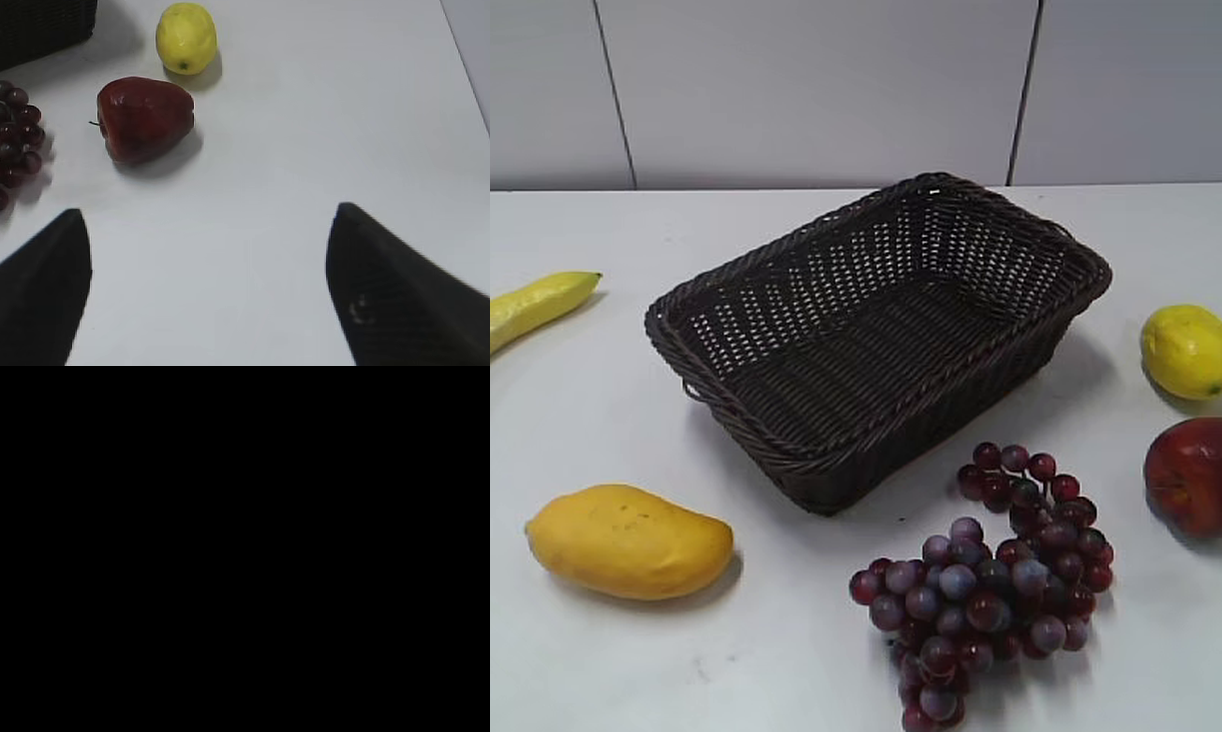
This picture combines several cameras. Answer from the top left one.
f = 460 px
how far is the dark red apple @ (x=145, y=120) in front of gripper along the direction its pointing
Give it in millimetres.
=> To be level with the dark red apple @ (x=145, y=120), the gripper must still advance 239 millimetres.
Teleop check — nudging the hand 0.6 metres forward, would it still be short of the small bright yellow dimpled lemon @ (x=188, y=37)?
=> No.
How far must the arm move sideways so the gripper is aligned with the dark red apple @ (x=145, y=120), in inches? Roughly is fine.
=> The side-to-side move that centers the gripper on the dark red apple @ (x=145, y=120) is 2 inches left.
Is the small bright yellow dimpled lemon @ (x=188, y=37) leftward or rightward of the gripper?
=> With the gripper as reference, the small bright yellow dimpled lemon @ (x=188, y=37) sits to the left.
